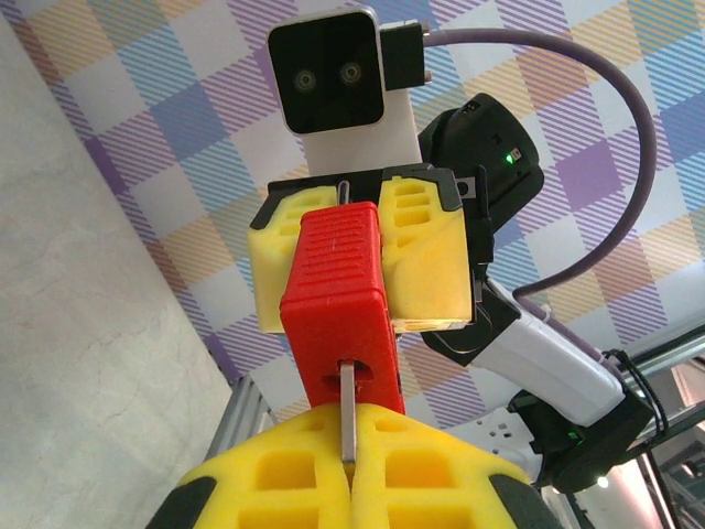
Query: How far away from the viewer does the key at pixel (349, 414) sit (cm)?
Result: 7.5 centimeters.
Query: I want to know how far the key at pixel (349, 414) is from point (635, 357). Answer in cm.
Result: approx 84.8 centimeters
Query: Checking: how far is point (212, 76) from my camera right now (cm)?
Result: Looks like 63.6 centimeters.
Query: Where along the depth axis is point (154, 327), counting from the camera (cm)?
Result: 52.4 centimeters from the camera.
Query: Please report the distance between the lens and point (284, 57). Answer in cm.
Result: The depth is 16.2 centimeters.
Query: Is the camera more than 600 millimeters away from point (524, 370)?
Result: No.
